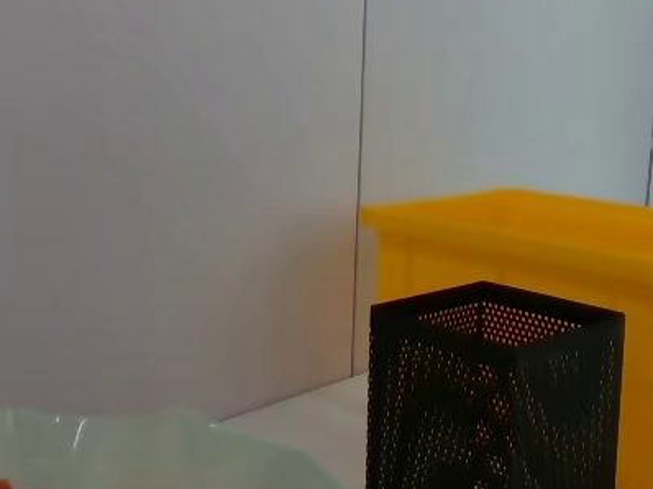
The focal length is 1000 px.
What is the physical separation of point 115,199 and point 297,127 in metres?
0.12

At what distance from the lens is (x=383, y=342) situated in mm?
378

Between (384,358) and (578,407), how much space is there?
0.07m

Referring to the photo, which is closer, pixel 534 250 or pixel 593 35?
pixel 534 250

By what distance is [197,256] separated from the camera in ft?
1.72

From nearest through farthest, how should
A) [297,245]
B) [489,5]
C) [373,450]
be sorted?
[373,450]
[297,245]
[489,5]

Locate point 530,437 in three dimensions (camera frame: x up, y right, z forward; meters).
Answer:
(-0.067, 0.071, 0.348)

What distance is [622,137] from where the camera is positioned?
85.4cm

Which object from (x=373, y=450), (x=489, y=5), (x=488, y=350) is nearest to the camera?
(x=488, y=350)

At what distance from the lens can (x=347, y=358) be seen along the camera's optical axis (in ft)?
2.06

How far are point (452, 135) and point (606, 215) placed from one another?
133 millimetres

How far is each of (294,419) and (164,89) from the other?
7.76 inches

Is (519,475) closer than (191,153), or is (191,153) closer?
(519,475)

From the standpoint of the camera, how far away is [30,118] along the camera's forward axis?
0.44m

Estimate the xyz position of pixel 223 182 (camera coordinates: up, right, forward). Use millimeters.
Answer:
(33, -54, 528)

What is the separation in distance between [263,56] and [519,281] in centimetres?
18.2

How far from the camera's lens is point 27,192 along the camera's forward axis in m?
0.45

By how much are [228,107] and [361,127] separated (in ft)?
0.35

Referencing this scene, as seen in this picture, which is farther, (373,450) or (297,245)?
(297,245)

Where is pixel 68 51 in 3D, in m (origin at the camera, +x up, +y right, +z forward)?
(0.086, -0.115, 0.450)

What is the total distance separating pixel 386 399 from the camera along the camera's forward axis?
0.38 meters

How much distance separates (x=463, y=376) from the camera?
13.85 inches

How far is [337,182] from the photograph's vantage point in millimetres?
593
